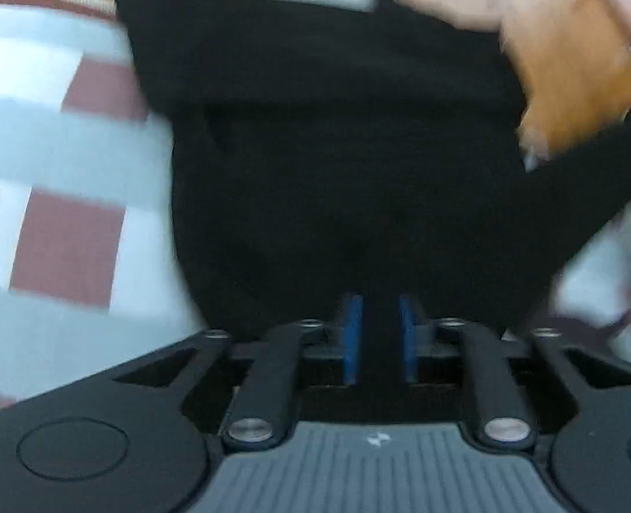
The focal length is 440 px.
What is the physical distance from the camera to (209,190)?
0.28m

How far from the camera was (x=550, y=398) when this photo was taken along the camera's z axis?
0.07 metres

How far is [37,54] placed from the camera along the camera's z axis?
268 mm

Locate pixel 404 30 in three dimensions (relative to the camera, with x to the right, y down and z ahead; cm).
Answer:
(9.6, -25.7, 44.2)

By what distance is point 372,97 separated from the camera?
0.38 meters

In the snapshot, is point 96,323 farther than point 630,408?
Yes

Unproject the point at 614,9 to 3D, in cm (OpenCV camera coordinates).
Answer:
(104.1, -88.0, 108.8)

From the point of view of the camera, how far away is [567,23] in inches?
31.02

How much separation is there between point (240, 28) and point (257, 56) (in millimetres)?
40

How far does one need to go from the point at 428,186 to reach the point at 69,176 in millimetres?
291

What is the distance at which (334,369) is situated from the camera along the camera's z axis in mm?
104

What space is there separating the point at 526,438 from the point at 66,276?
0.862ft

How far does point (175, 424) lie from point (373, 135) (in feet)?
1.09

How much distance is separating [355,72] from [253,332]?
0.850ft

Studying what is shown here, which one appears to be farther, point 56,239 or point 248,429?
point 56,239

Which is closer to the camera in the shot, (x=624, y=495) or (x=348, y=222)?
(x=624, y=495)

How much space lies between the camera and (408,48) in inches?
17.17

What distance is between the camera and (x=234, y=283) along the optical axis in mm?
274

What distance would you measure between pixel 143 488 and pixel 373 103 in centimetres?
37.4

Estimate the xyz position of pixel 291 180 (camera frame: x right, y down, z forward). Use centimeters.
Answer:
(-1.8, -5.5, 31.5)

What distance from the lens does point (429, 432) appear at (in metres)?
0.06

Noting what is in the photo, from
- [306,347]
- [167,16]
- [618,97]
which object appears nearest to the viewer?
[306,347]

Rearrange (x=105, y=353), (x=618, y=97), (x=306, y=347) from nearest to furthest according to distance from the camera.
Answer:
(x=306, y=347)
(x=105, y=353)
(x=618, y=97)
